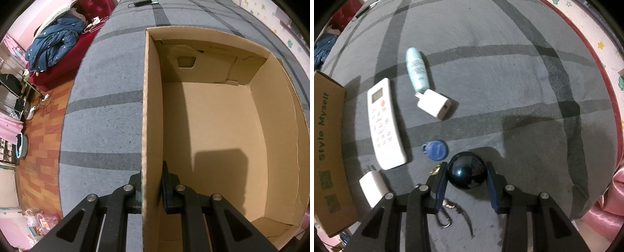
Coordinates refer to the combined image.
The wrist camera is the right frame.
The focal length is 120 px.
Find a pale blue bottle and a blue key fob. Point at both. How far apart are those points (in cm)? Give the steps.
Pale blue bottle: at (417, 71), depth ≈ 13.5 cm
Blue key fob: at (436, 149), depth ≈ 14.4 cm
Difference in the image plane ≈ 10.9 cm
Depth difference = 14.4 - 13.5 = 0.9 cm
Distance = √(difference in the image plane² + depth difference²) = √(10.9² + 0.9²) = 10.9 cm
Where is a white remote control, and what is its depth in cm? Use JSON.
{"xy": [384, 124], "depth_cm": 13.2}
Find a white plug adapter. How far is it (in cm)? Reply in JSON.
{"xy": [373, 187], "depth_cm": 12.2}
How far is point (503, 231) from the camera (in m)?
0.127
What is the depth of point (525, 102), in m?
0.147
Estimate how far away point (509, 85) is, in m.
0.148
